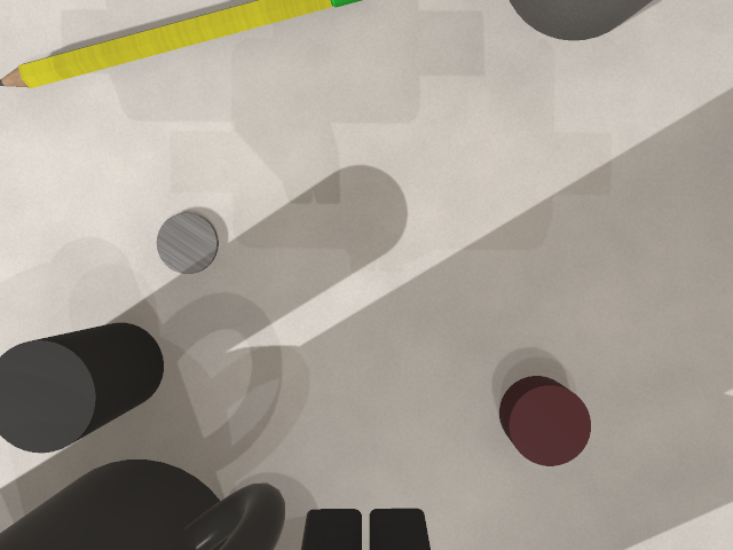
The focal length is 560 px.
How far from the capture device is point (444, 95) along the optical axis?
7.18 inches

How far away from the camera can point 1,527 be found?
7.46 inches

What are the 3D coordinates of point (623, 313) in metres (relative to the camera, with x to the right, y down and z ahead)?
(0.084, 0.013, 0.182)

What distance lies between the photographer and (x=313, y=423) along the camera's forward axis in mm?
186

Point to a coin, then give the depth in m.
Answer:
(187, 243), 0.184 m

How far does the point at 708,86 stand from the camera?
0.590 ft

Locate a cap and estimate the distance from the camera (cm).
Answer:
(544, 421), 16.8 cm

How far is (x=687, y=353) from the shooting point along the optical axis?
0.182 m

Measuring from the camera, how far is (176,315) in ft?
0.611

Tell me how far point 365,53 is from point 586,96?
0.074 meters

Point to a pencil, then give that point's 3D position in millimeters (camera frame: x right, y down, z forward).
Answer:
[162,40], at (-65, -75, 177)

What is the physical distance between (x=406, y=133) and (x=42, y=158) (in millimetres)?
122

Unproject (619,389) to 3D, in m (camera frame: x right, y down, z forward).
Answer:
(0.083, 0.037, 0.182)

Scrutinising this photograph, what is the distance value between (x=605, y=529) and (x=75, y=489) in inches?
6.60

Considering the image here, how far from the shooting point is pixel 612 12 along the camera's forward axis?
0.510 ft

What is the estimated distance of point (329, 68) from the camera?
0.602 feet

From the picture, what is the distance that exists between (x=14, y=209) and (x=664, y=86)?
219 millimetres

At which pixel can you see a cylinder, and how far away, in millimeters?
(75, 384), 142 millimeters
